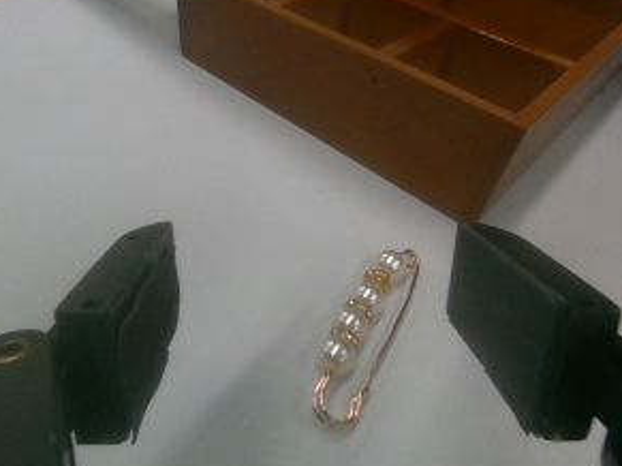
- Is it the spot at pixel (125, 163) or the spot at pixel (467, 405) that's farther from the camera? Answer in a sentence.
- Between the spot at pixel (125, 163) and the spot at pixel (467, 405), the one lying at greater depth is the spot at pixel (125, 163).
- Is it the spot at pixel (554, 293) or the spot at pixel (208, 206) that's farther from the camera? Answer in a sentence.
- Between the spot at pixel (554, 293) and the spot at pixel (208, 206), the one lying at greater depth is the spot at pixel (208, 206).
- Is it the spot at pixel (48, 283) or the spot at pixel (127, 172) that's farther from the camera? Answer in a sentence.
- Between the spot at pixel (48, 283) and the spot at pixel (127, 172), the one lying at greater depth is the spot at pixel (127, 172).
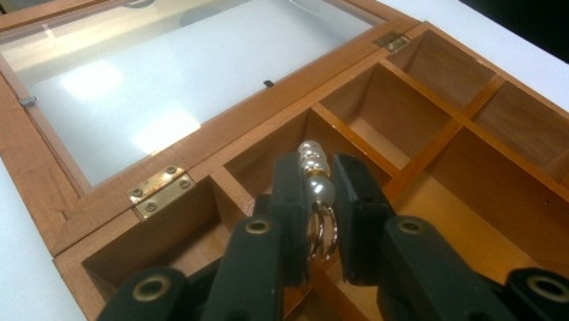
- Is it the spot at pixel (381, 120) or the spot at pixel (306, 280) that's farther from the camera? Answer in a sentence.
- Between the spot at pixel (381, 120) and the spot at pixel (306, 280), the one lying at greater depth is the spot at pixel (381, 120).
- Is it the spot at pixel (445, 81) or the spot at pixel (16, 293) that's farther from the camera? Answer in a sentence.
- Between the spot at pixel (445, 81) and the spot at pixel (16, 293), the one lying at greater depth is the spot at pixel (445, 81).
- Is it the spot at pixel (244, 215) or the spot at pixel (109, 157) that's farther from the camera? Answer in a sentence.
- Between the spot at pixel (244, 215) and the spot at pixel (109, 157), the one lying at greater depth is the spot at pixel (109, 157).
